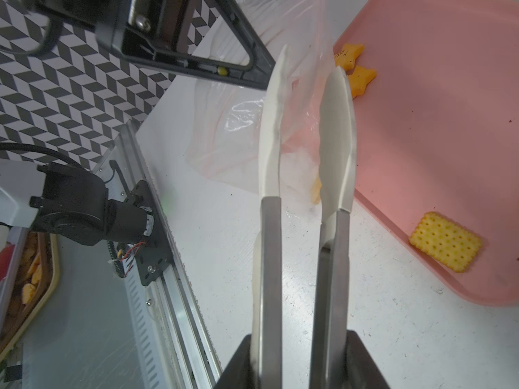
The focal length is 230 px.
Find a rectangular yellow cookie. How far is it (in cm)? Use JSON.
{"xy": [439, 237], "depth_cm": 19.5}
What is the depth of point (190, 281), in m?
0.328
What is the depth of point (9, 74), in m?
0.426
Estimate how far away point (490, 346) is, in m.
0.171
